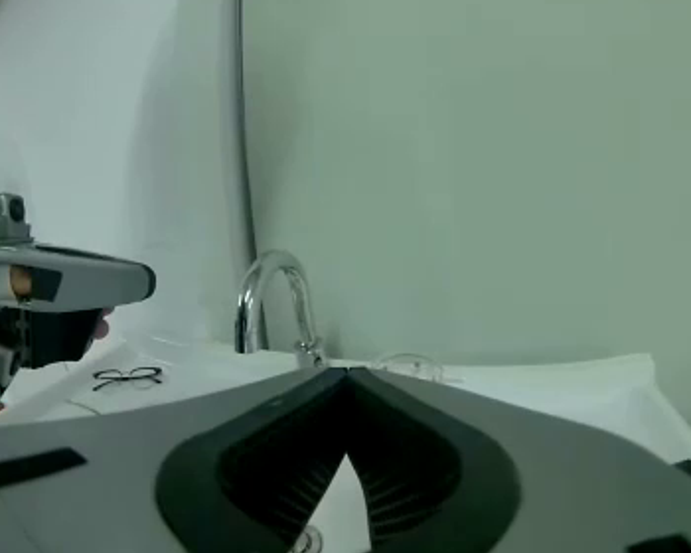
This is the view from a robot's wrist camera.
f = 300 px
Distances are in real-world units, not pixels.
The straight-line distance between the point at [530, 394] and the point at [387, 297] is 30.2 cm.
Seen from the camera, the point at [579, 332] lies at a depth of 49.4 cm.
The camera sees the point at [530, 394] at a depth of 39.3 cm.
The distance from the camera to the point at [387, 297] comes out to 58.9 cm.
The distance from the camera to the point at [109, 237] comes out to 60.2 cm.
